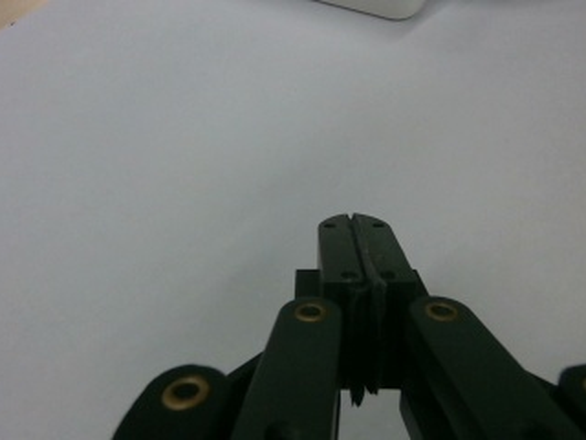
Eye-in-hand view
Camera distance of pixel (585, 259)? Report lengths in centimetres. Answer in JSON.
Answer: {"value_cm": 13.6}
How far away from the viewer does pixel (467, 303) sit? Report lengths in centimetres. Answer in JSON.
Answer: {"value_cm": 13.8}
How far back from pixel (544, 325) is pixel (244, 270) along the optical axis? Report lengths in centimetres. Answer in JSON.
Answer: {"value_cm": 3.4}
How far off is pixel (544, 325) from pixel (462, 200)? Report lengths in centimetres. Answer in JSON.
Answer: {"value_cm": 5.4}
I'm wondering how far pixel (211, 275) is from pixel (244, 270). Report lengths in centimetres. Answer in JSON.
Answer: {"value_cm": 1.4}
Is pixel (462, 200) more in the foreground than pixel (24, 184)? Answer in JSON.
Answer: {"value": true}
